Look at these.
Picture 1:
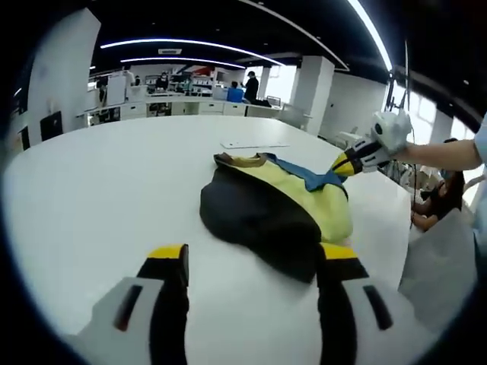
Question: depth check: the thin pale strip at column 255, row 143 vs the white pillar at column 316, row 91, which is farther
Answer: the white pillar

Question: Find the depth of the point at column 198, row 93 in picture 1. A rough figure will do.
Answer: 5178 millimeters

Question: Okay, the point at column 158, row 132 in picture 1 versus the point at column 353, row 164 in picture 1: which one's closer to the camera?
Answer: the point at column 353, row 164 in picture 1

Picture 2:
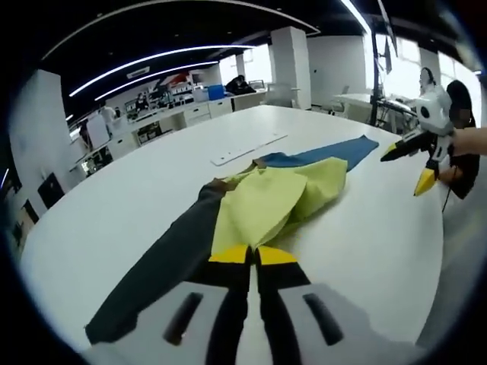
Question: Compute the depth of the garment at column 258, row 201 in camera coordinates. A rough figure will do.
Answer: 190 millimeters

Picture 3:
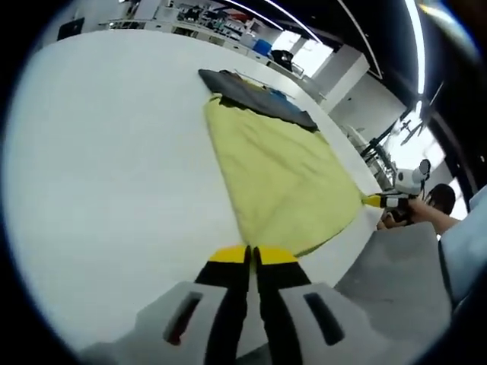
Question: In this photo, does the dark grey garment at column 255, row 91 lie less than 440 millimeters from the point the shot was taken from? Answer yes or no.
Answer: yes

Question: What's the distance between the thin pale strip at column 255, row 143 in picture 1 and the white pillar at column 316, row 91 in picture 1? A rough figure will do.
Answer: 4196 millimeters

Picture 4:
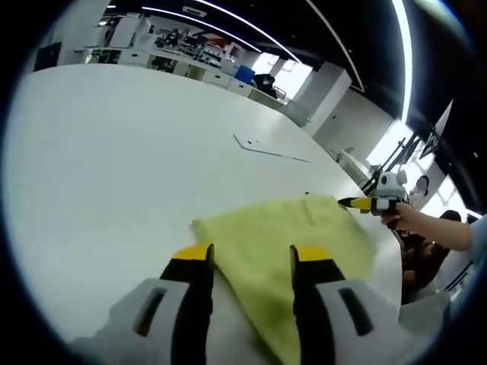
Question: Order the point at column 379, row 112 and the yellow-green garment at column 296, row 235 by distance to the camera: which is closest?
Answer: the yellow-green garment at column 296, row 235

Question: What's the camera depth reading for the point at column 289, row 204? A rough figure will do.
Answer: 250 millimeters

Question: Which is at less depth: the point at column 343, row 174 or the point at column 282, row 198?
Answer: the point at column 282, row 198

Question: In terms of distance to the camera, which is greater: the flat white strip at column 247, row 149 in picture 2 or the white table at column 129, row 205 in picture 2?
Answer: the flat white strip

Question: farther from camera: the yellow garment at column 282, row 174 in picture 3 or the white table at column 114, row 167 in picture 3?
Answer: the yellow garment

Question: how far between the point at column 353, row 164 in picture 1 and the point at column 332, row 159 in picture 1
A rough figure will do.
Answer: 391 millimeters

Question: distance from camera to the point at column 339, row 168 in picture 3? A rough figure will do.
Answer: 356 millimeters

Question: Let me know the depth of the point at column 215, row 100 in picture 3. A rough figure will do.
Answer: 221 millimeters

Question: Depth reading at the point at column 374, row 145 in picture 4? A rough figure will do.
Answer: 3552 millimeters

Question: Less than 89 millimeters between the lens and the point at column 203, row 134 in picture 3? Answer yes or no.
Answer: no

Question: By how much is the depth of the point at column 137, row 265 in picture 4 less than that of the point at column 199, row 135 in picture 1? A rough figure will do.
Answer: 497 millimeters

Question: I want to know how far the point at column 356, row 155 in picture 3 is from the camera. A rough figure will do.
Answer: 666 millimeters

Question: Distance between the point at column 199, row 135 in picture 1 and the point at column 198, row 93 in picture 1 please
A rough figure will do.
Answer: 5768 millimeters

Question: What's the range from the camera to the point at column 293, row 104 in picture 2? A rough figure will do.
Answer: 2631 millimeters

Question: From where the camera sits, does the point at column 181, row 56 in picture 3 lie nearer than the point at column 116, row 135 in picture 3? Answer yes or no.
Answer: no

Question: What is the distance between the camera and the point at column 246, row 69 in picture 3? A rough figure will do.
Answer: 532 millimeters

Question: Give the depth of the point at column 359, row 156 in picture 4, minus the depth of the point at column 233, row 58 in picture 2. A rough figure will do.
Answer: -1516 millimeters

